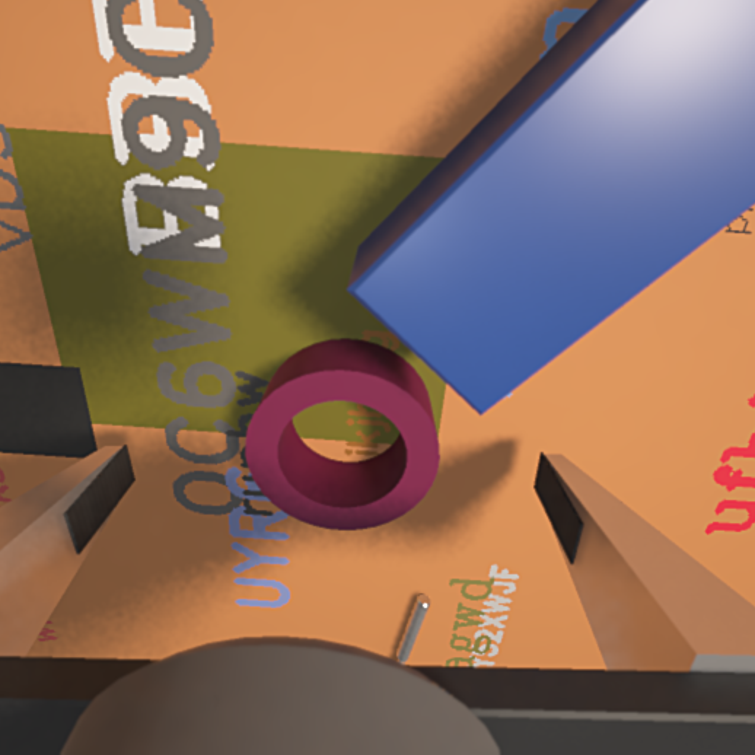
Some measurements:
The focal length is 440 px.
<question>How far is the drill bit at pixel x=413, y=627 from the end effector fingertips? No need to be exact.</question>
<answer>0.08 meters from the fingertips.</answer>
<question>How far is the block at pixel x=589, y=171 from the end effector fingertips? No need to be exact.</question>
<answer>0.09 meters from the fingertips.</answer>
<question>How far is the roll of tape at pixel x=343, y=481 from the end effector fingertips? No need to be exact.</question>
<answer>0.01 meters from the fingertips.</answer>
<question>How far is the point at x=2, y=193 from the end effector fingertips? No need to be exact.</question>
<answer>0.10 meters from the fingertips.</answer>
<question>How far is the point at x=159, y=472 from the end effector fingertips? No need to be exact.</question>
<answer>0.06 meters from the fingertips.</answer>
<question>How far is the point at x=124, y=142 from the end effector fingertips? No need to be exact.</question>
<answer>0.09 meters from the fingertips.</answer>
